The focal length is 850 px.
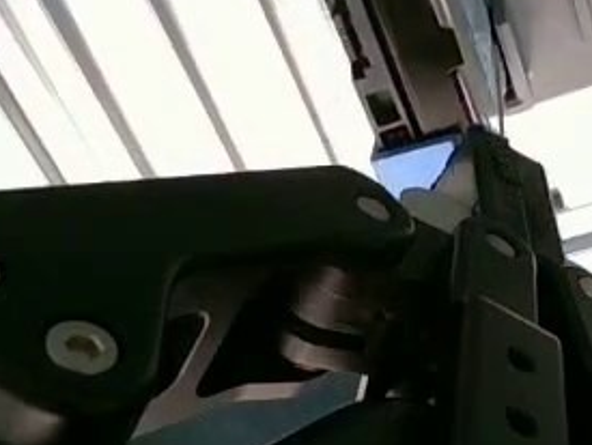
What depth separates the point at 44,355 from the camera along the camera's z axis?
7.5 centimetres

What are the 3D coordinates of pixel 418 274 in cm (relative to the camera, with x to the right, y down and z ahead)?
(1.6, 0.7, 11.2)

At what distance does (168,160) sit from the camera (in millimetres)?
375

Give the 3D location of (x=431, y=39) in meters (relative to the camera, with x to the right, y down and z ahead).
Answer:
(0.028, -0.038, 0.175)

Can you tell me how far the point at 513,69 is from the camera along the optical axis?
285mm

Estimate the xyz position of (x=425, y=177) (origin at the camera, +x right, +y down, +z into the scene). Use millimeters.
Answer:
(29, -10, 186)

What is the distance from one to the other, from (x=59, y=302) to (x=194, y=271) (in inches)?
0.65

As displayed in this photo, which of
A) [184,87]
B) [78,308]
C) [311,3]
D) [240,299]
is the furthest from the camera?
[184,87]

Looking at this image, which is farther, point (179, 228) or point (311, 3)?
point (311, 3)

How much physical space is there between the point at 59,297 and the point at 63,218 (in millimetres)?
12

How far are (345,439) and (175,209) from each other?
0.110 feet

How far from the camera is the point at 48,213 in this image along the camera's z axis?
0.090 meters

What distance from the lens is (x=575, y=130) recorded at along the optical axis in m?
0.338

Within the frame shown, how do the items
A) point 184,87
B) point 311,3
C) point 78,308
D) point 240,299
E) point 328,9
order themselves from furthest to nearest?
point 184,87 > point 311,3 > point 328,9 > point 240,299 > point 78,308

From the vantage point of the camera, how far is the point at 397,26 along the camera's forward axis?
175 millimetres

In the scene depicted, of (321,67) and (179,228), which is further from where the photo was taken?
(321,67)

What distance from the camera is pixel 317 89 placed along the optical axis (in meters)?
0.348

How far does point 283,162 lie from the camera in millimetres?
367

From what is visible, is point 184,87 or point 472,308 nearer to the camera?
point 472,308

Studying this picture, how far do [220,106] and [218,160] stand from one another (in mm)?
25

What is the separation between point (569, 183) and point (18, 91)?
230 millimetres

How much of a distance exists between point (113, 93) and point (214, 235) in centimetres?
27.9

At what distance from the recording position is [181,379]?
0.101 meters
